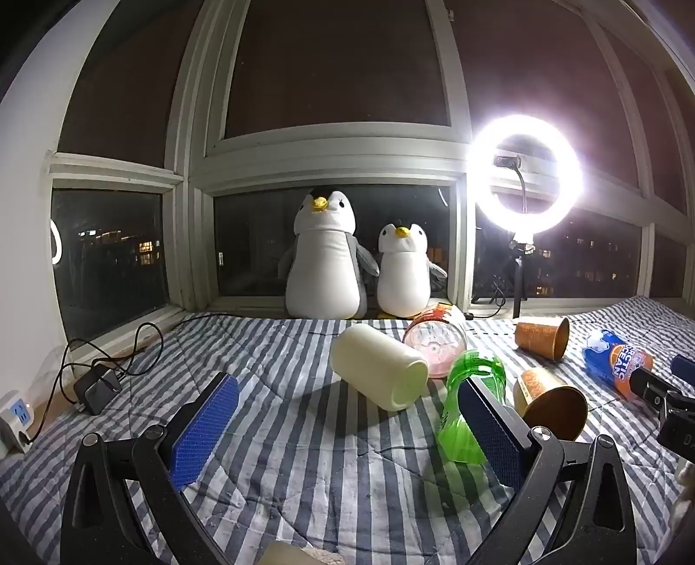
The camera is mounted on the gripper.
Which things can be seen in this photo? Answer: Two penguin plush toys, a lit ring light, several cups and bottles, a striped cloth, a power adapter with a cable, windows and robot grippers are in view.
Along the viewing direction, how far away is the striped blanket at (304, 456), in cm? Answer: 20.8 centimeters.
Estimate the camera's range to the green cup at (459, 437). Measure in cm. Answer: 18.5 centimeters.
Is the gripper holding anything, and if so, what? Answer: Nothing clearly held
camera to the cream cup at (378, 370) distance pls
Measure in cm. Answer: 26.7 centimeters.
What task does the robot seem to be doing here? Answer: It seems to be picking up or sorting cups and bottles lying on a striped cloth.
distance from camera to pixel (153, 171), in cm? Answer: 46.5 centimeters.
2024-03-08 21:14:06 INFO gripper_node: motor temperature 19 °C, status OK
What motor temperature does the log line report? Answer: 19 °C
